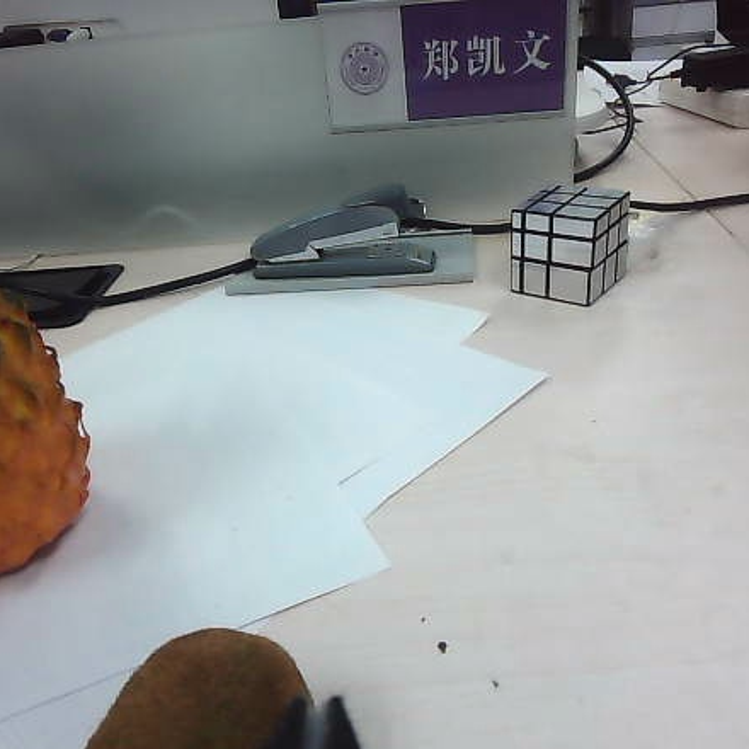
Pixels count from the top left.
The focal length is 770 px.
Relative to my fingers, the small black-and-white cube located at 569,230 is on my right.
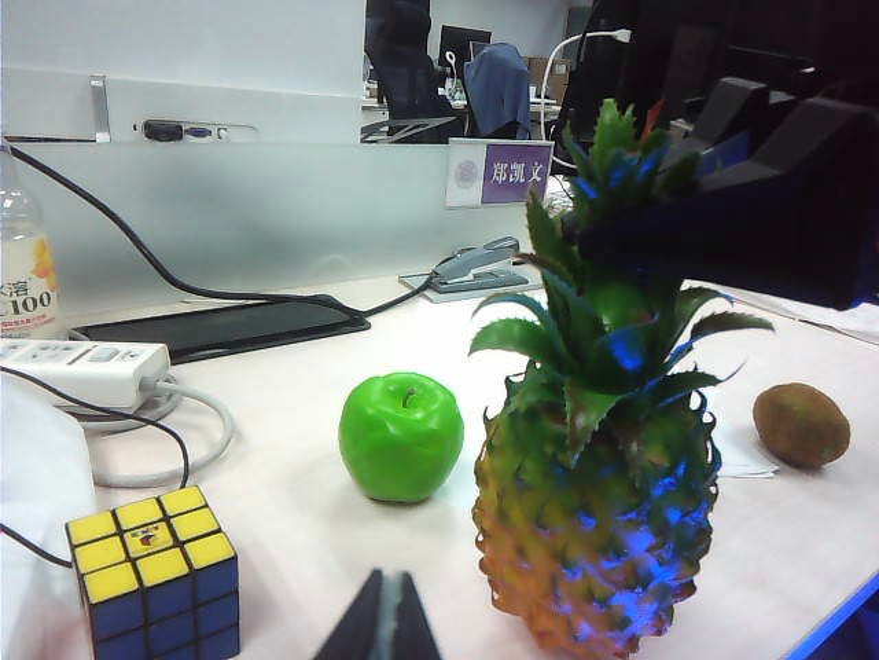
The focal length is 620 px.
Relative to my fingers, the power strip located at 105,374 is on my left.
